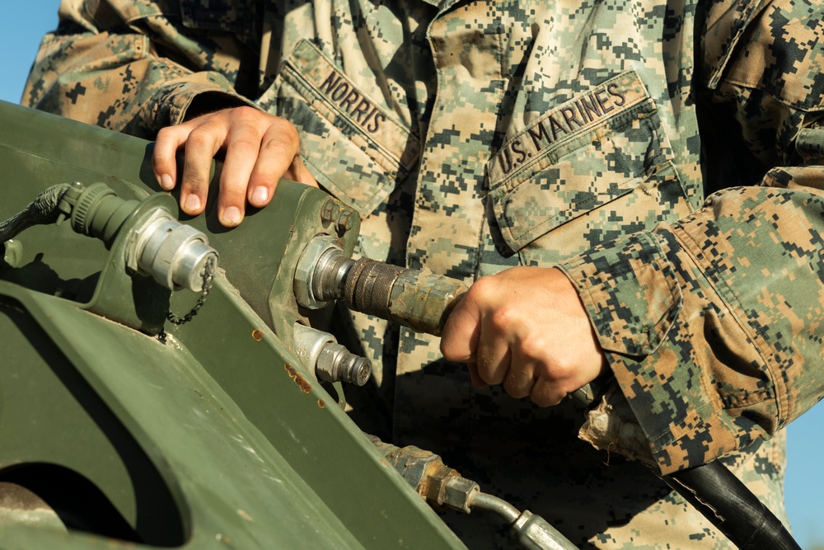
Weighing the hydraulic hose fitting at [375, 286] against the quick-disconnect coupling at [171, 252] for camera distance, the nearer is the quick-disconnect coupling.
In camera coordinates, the jacket chest pocket at [587, 174] has a depth of 41 inches.
Given the small metal chain and the point at [312, 154], the farther one from the lens is the point at [312, 154].
The point at [551, 7] lies at roughly 43 inches from the camera.
The z-distance from the camera to the point at [796, 60] is 39 inches.
In this image, the depth of the point at [539, 44] is roughly 42 inches.
